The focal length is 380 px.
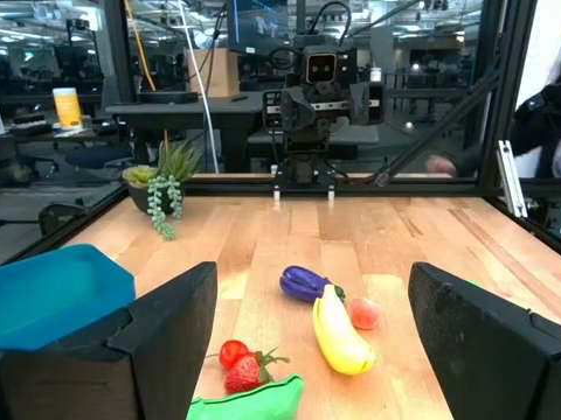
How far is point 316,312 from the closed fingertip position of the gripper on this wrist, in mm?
246

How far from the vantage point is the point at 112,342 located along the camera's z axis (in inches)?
2.38

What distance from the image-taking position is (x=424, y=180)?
2.517 feet

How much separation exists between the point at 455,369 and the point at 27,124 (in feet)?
7.827

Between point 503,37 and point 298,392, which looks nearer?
point 298,392

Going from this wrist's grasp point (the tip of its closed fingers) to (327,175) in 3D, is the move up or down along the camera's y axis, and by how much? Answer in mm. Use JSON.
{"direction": "up", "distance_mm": 88}

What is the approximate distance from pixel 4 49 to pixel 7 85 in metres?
0.302

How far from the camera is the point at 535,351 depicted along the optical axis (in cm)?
6.0

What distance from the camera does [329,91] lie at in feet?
1.911

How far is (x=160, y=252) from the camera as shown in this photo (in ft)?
1.739

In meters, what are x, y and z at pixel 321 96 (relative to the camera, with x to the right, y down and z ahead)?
(0.063, -0.174, 0.580)

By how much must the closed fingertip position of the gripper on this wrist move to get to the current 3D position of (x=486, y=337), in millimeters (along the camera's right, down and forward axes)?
(29, 4, -38)

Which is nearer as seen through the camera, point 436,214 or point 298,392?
point 298,392

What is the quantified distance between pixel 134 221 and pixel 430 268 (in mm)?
612

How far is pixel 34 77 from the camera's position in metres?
3.371

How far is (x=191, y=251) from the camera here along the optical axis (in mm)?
532

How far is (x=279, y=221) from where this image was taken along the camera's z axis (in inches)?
24.84

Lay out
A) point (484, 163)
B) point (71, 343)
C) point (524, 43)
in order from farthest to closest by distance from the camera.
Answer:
point (484, 163), point (524, 43), point (71, 343)

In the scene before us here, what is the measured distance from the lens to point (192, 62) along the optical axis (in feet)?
3.807

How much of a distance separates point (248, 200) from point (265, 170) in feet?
0.950

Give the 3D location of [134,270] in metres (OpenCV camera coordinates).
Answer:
(-0.187, 0.077, 0.484)

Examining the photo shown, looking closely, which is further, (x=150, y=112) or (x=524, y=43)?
(x=150, y=112)

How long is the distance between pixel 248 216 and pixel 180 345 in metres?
0.580

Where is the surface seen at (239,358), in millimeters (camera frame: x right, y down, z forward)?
(-34, 121, 305)

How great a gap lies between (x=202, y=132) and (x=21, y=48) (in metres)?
3.272

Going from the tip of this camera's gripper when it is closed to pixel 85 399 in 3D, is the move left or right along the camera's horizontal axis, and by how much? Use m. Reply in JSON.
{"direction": "left", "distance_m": 0.035}

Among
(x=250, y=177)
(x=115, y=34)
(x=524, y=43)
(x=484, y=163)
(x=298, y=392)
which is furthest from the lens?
(x=115, y=34)
